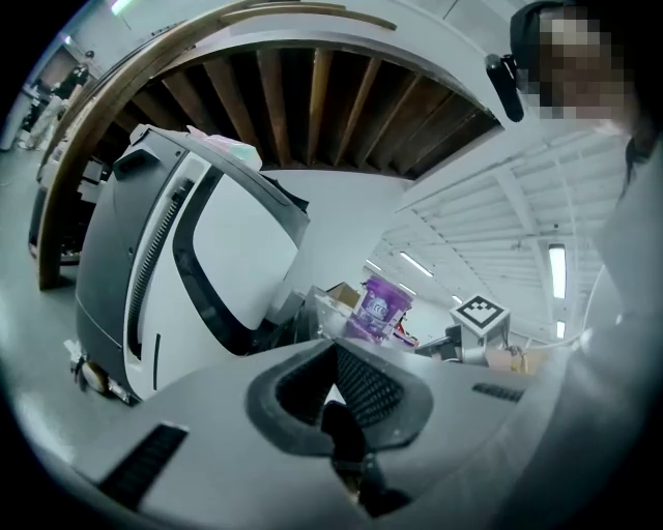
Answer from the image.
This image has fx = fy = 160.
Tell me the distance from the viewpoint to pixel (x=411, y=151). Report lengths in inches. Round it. About 51 inches from the camera.
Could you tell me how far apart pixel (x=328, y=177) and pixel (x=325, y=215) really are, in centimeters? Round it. The distance is about 44 centimeters.
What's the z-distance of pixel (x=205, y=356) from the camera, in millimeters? Roughly 307 millimeters from the viewpoint.
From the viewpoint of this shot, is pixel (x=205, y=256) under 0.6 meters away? Yes
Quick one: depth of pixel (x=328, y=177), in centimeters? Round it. Close to 159 centimeters.
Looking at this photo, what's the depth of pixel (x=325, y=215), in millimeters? The depth is 1617 millimeters.
